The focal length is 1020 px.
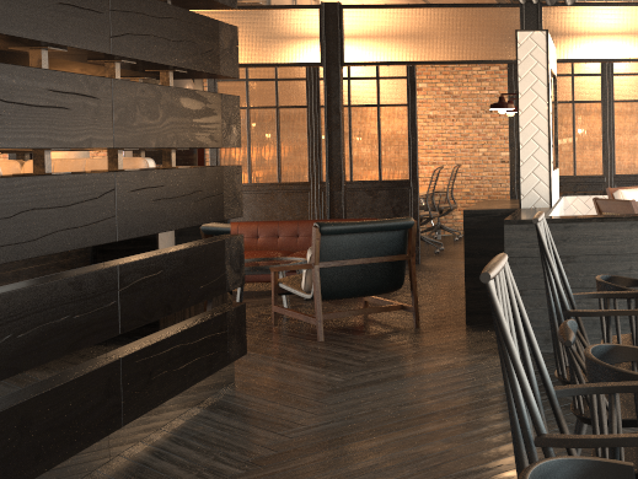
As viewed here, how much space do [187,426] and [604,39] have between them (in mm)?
6373

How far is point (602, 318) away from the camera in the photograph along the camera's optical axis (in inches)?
157

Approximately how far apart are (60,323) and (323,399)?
162 cm

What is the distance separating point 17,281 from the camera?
13.9 ft

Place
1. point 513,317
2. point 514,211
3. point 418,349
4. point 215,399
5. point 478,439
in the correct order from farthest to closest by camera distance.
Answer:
point 514,211
point 418,349
point 215,399
point 478,439
point 513,317

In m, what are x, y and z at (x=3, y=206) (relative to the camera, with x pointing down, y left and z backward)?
(-0.12, 0.99, -4.02)

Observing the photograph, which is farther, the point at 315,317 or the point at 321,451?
the point at 315,317

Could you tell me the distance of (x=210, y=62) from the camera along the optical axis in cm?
578

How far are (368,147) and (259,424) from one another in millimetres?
6840

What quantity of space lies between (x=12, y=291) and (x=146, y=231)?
1045 millimetres

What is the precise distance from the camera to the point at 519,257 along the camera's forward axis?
624cm

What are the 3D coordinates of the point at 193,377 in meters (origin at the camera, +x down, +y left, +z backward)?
(0.67, 0.55, -5.58)

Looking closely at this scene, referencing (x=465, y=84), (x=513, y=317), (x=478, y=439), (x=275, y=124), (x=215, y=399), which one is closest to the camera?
(x=513, y=317)

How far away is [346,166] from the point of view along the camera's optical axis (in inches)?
467

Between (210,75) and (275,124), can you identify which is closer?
(210,75)

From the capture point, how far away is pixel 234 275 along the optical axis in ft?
20.1

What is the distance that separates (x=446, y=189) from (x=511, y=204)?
21.0 ft

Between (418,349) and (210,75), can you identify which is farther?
(418,349)

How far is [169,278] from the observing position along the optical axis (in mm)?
5299

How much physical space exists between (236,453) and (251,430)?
37 cm

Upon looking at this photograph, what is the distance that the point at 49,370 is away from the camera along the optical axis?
14.5 ft

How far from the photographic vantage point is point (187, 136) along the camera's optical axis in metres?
5.50

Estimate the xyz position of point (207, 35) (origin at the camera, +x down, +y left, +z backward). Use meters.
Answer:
(-1.05, 0.54, -5.73)
